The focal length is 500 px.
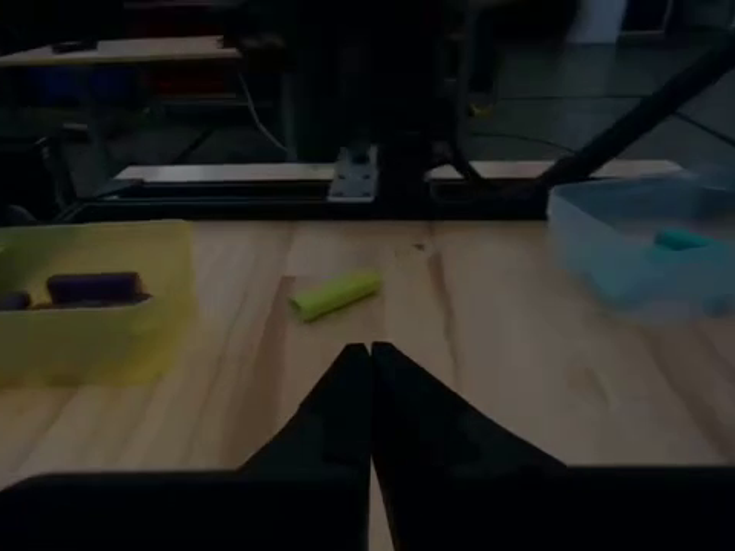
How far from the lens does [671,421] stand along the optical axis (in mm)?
305

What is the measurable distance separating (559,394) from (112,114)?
3.751 meters

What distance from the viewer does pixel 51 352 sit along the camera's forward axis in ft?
0.996

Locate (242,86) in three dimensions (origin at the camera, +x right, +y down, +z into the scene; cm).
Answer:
(-72.7, -109.6, 282.8)

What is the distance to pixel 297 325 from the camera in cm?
38.2

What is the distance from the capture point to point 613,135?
49.7 cm

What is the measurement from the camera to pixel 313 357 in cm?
35.1

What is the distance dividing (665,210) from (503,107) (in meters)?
3.559

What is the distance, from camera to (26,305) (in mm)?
380

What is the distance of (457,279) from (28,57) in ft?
9.757

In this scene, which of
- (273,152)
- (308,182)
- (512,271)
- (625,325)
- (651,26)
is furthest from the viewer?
(651,26)

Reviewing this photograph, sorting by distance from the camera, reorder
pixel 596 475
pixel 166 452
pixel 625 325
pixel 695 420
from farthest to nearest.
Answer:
pixel 625 325, pixel 695 420, pixel 166 452, pixel 596 475

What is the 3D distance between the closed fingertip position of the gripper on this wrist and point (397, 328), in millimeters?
272

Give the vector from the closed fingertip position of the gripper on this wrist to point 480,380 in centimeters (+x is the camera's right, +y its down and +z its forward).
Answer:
(7.3, 4.9, 22.3)

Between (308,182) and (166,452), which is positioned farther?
(308,182)

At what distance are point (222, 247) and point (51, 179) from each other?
1961 millimetres

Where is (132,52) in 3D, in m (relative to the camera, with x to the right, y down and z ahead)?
(-1.190, -1.128, 2.410)

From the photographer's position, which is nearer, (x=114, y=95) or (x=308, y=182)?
(x=308, y=182)

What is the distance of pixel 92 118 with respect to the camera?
2.888m

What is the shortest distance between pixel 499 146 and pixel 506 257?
2.803m

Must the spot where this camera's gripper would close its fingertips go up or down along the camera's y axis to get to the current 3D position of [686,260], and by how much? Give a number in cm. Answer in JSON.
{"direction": "up", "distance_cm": 3.0}

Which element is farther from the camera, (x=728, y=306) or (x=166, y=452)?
(x=728, y=306)

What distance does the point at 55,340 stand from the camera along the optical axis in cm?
29.7

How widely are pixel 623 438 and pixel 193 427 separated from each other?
0.828 ft

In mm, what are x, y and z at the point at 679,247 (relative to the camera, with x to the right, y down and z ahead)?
(270, -24, 454)

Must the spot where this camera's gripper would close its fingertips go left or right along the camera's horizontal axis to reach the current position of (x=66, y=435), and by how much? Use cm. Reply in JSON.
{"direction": "left", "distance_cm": 18.6}

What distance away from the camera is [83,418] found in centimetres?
29.9
